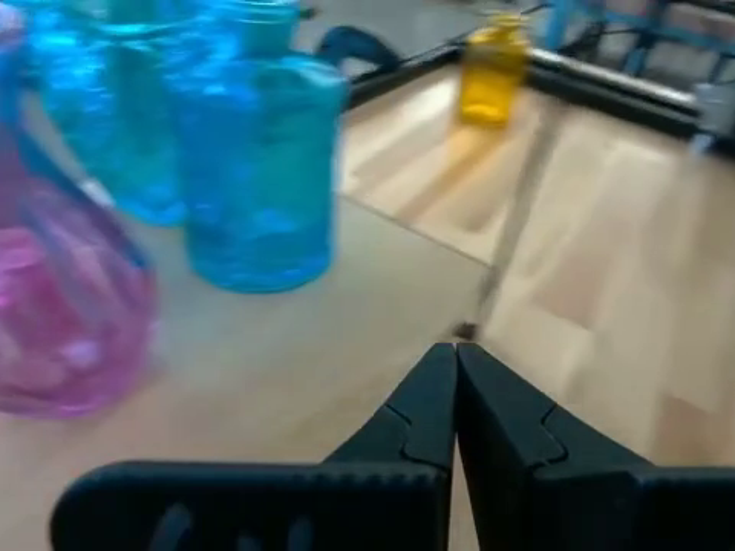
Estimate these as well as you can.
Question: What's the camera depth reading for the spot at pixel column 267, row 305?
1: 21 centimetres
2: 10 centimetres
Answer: 1

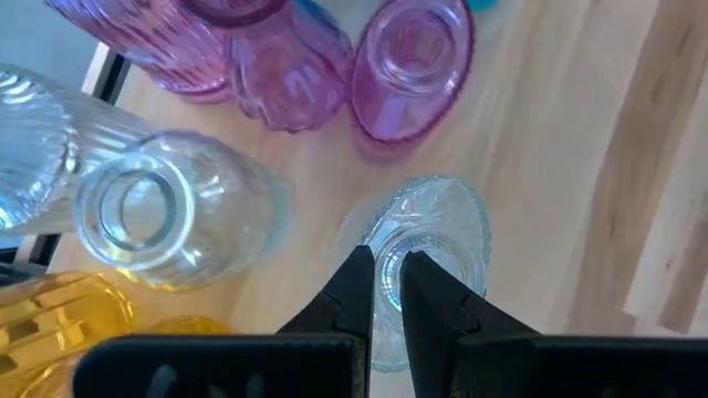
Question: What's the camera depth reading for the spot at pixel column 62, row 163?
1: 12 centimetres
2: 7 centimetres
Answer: 1

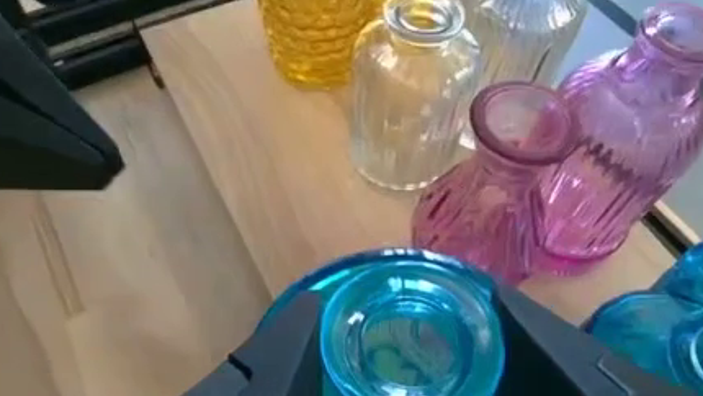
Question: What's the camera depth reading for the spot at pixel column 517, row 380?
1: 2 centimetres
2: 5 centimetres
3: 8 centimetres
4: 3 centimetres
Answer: 3

